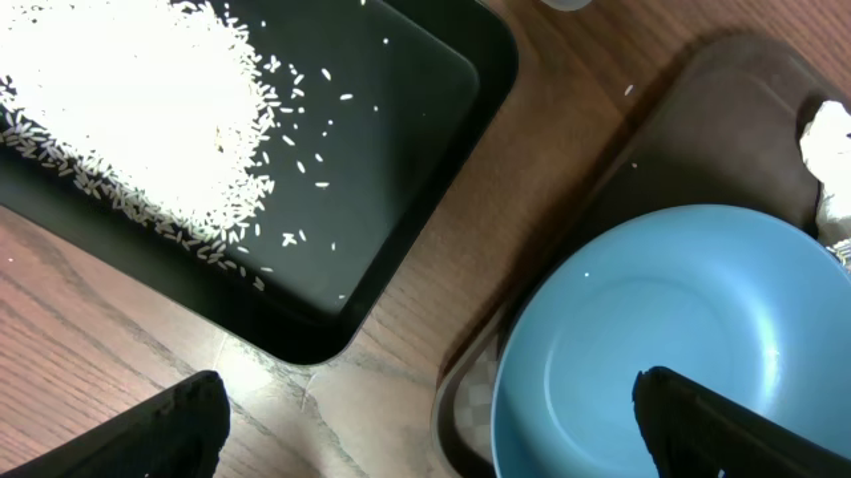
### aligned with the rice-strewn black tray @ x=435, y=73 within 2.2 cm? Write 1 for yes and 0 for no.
0

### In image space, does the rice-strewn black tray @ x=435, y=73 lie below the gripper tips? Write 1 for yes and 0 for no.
0

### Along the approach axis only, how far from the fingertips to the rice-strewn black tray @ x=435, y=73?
17 cm

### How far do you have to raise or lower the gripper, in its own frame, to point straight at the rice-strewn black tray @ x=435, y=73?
5 cm up

